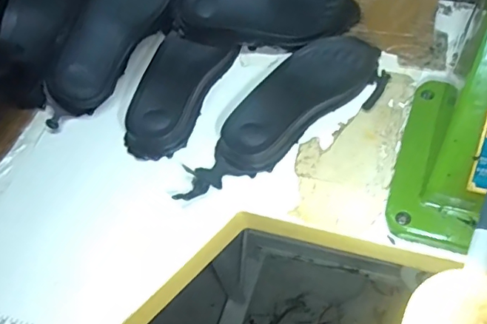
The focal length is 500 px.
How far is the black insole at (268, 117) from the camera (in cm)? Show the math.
Edges: (173, 195), (377, 65)
Physical size ≈ 25.3 cm
Size in the image = √((377 - 173)² + (195 - 65)²) = 242 px
Depth = focal length × physical size / size in the image = 500 × 25.3 / 242 = 52.3 cm
